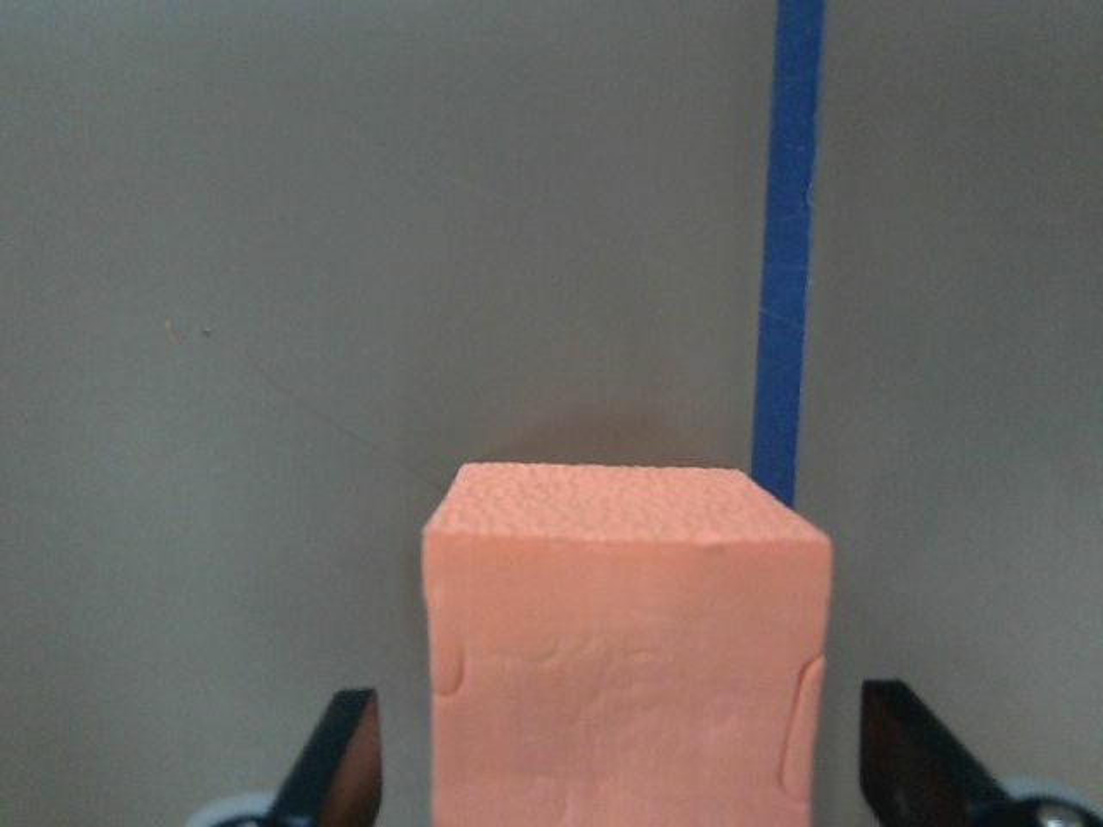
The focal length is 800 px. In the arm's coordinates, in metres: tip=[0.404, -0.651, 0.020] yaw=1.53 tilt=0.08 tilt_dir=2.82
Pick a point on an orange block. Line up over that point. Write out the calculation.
Orange block: pixel (629, 655)
Spot straight below the gripper: (614, 704)
Offset right in the picture ≈ -0.001 m
Offset up in the picture ≈ 0.024 m
Picture right, in the arm's axes = (cos(yaw), sin(yaw)) = (cos(1.53), sin(1.53)) = (0.041, 0.999)
Picture up, in the arm's axes = (-sin(yaw), cos(yaw)) = (-0.999, 0.041)
Move = offset right * picture right + offset up * picture up = -0.001 * (0.041, 0.999) + 0.024 * (-0.999, 0.041) = (-0.024, 0.000) m
Target = tip + move = (0.404, -0.651) + (-0.024, 0.000) = (0.380, -0.651) m
Length of the move = sqrt((-0.024)^2 + 0.000^2) = 0.024 m
Lined up before moving (within 0.02 m)? 0.024 >= 0.02, so no
